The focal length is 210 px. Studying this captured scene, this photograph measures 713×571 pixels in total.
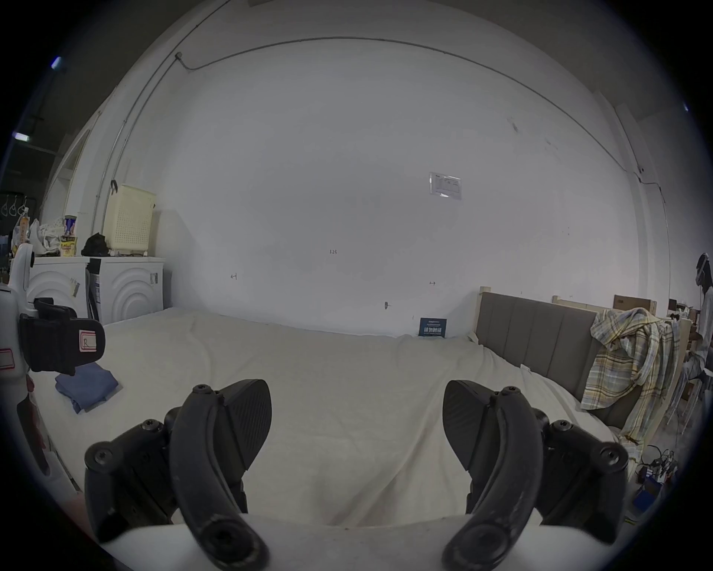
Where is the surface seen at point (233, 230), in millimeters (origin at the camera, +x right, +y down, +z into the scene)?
(-813, -362, 1208)

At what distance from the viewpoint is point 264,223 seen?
47.47 inches

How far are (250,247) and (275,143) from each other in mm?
747

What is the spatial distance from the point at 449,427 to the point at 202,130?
221.6cm

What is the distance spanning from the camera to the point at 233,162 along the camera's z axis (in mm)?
1175

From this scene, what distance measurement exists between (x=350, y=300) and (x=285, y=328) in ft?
1.331

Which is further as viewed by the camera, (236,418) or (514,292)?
(514,292)

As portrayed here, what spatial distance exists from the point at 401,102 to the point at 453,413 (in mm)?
1785

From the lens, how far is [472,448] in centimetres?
6.3

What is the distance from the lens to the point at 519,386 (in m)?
0.526

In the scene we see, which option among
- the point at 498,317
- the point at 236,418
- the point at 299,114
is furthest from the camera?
the point at 299,114

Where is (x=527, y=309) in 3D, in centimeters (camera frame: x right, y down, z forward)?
(73.7, 10.4, 71.1)

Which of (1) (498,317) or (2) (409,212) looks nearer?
(1) (498,317)

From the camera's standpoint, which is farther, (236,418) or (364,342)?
(364,342)

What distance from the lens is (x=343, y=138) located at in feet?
3.835

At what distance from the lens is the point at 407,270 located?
1224 mm

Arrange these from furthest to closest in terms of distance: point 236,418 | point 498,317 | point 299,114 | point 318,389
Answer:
point 299,114
point 498,317
point 318,389
point 236,418

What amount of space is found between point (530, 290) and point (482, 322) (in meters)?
0.600

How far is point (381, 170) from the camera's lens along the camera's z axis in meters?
1.185

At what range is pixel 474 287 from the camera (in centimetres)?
122.7

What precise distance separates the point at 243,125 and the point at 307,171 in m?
0.748

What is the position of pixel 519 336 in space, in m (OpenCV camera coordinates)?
(0.721, 0.223, 0.739)

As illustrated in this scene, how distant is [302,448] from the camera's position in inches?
13.03
